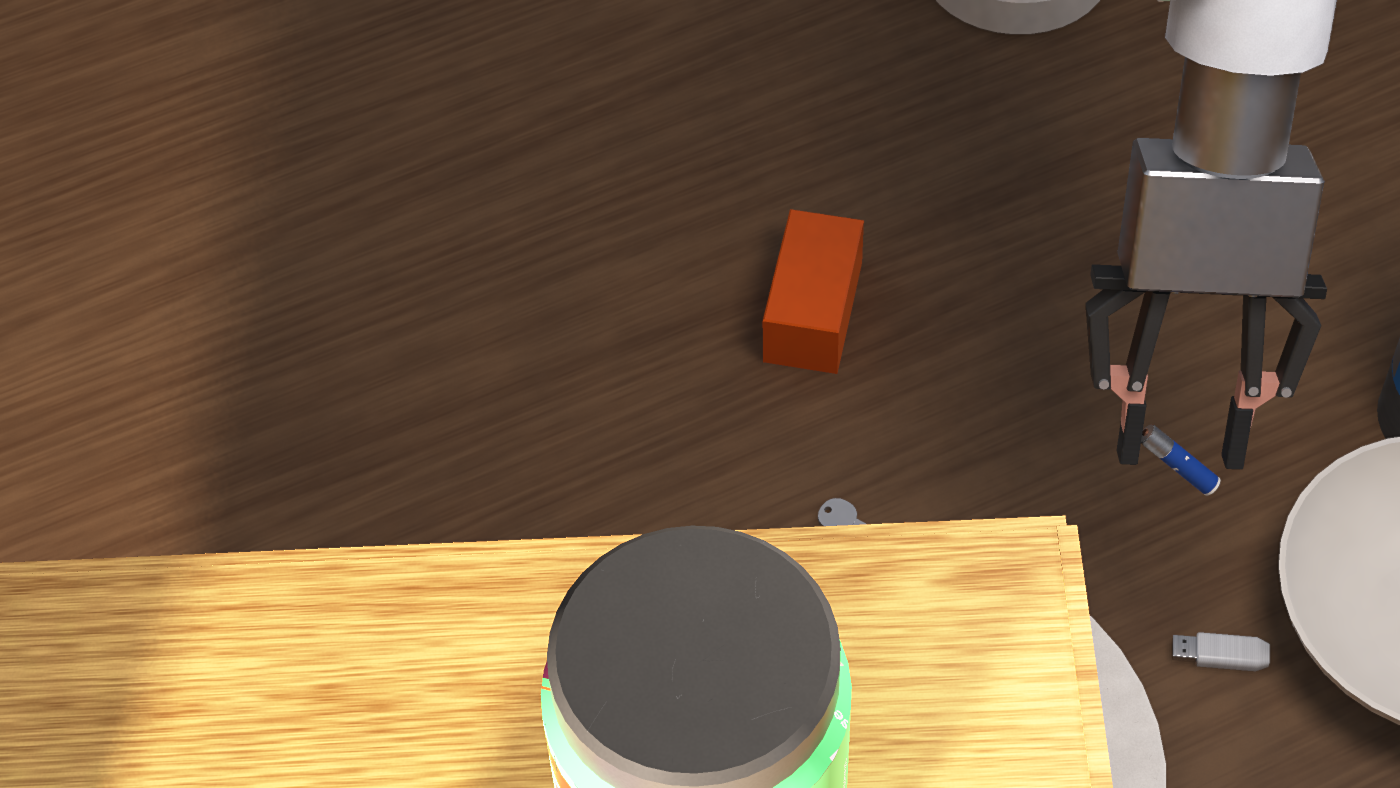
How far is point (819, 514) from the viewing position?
132.6 cm

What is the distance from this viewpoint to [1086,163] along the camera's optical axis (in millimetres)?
1456

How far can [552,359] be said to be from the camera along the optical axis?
1.390m

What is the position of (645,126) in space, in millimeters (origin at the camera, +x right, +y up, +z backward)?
(-32, 156, -1480)

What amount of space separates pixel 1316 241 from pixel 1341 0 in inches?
7.24

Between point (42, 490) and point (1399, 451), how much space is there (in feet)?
2.322

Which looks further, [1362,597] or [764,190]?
[764,190]

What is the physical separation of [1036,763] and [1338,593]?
0.661 meters

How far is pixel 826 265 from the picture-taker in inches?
53.94

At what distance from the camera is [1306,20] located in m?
1.042

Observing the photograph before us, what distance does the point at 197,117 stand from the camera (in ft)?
4.899

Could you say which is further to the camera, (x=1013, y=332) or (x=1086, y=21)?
(x=1086, y=21)

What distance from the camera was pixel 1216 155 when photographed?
1.080 metres

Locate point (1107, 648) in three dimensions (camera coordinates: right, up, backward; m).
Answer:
(0.202, -0.126, -1.263)

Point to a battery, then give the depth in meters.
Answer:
(1179,460), 1.175 meters

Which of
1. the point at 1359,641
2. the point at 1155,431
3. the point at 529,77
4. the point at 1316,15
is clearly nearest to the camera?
the point at 1316,15

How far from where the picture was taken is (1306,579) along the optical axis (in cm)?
127.7

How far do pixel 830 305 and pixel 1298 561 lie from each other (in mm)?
277
